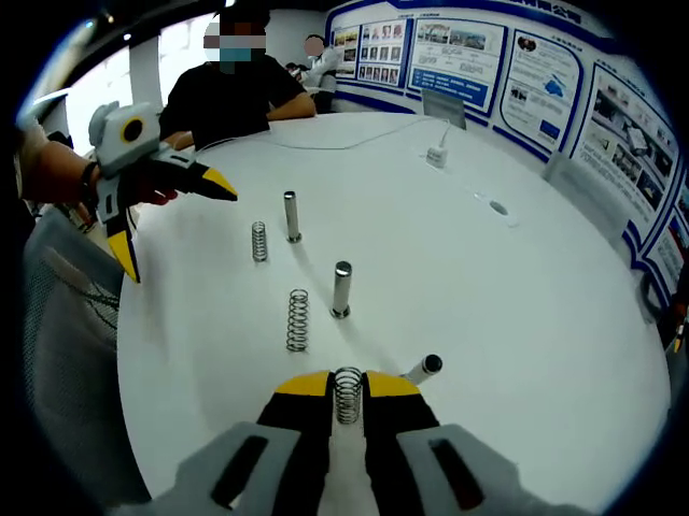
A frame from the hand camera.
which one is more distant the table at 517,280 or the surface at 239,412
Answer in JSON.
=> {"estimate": "table at 517,280"}
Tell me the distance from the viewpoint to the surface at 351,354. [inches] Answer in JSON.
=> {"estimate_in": 6.6}
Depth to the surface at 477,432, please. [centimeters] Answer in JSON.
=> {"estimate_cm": 12.1}
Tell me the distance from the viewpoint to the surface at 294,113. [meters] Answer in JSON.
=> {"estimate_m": 0.630}
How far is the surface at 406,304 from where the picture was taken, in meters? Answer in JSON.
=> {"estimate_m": 0.200}
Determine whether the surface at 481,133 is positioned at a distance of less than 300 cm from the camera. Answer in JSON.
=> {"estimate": true}
